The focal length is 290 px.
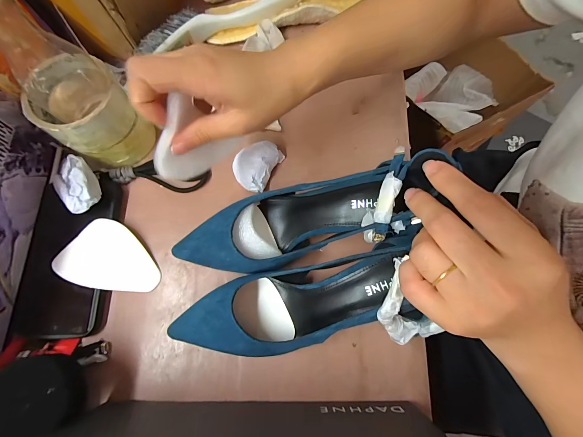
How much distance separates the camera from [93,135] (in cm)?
28.0

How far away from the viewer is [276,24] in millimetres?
377

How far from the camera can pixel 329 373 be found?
28.5 cm

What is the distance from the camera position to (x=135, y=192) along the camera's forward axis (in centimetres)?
33.0

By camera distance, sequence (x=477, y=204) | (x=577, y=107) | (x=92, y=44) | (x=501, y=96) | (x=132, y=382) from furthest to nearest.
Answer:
(x=501, y=96)
(x=92, y=44)
(x=132, y=382)
(x=577, y=107)
(x=477, y=204)

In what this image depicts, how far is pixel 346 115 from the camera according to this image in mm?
354

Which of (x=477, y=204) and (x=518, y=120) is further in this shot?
(x=518, y=120)

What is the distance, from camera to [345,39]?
225mm

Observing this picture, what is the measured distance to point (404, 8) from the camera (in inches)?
9.45

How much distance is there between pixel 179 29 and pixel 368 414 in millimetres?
453

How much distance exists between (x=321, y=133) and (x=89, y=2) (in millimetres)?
280

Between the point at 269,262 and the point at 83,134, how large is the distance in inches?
8.41

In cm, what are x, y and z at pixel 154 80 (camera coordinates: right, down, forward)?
(-8.3, -8.3, 17.4)

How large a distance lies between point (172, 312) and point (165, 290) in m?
0.02

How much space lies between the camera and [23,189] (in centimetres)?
29.9

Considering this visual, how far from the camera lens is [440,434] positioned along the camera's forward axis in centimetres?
20.8

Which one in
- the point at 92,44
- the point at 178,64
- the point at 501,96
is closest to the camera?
the point at 178,64

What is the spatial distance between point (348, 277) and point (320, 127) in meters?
0.19

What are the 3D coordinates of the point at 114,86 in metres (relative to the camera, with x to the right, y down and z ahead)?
(-0.170, -0.126, 0.276)

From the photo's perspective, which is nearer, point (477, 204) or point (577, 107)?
point (477, 204)

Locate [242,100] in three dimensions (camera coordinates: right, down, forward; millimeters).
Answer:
(-34, -81, 197)

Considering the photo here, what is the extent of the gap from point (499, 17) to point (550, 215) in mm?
176
